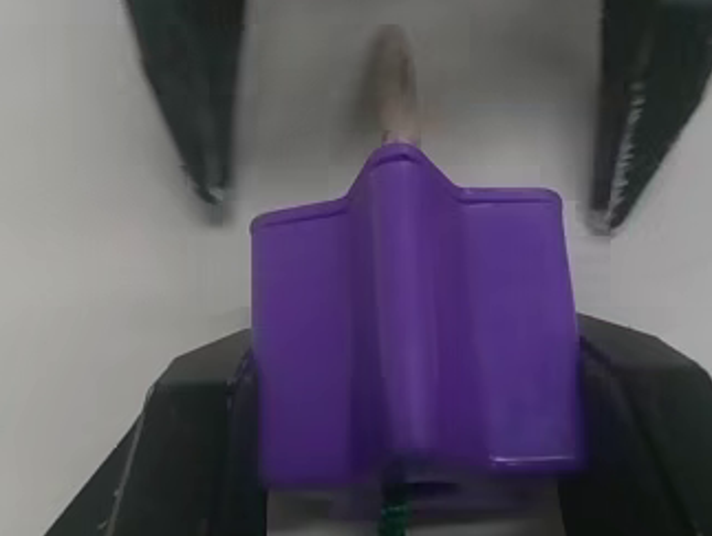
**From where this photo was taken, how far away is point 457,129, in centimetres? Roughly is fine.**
12 centimetres

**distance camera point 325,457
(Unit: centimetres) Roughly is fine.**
8 centimetres

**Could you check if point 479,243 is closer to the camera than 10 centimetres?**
yes

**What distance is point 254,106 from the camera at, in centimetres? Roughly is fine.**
12 centimetres

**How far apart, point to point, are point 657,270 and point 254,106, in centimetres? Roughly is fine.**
6 centimetres

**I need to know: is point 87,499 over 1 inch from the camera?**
yes

